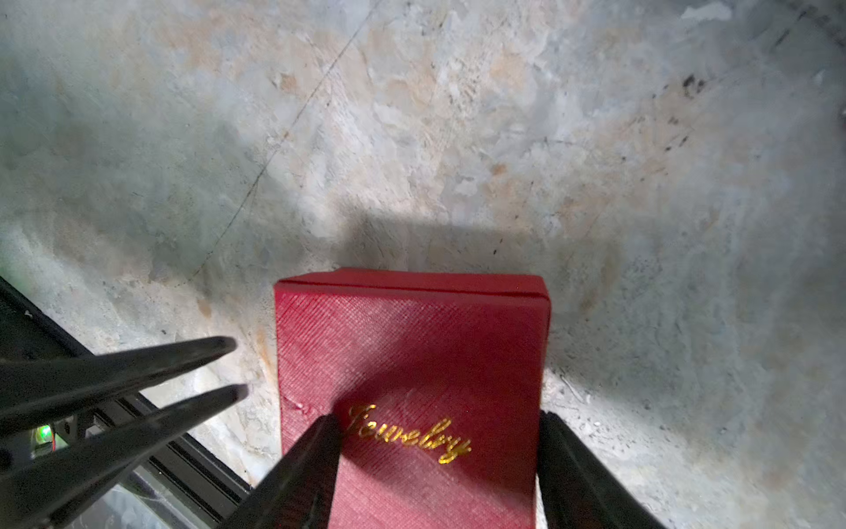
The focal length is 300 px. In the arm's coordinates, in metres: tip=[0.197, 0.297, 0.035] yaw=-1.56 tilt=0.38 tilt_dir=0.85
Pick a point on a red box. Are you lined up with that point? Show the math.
Red box: pixel (415, 353)
Spot straight below the gripper: (432, 431)
Offset right in the image: about -0.004 m
Offset up in the image: about 0.027 m
Image right, in the arm's axes = (cos(yaw), sin(yaw)) = (cos(-1.56), sin(-1.56)) = (0.011, -1.000)
Image up, in the arm's axes = (-sin(yaw), cos(yaw)) = (1.000, 0.011)
Move = offset right * image right + offset up * image up = -0.004 * (0.011, -1.000) + 0.027 * (1.000, 0.011) = (0.027, 0.004) m
New position = tip + move = (0.197, 0.297) + (0.027, 0.004) = (0.224, 0.301) m
Distance to move = sqrt(0.027^2 + 0.004^2) = 0.027 m
Lined up (within 0.02 m)? 0.027 >= 0.02, so no
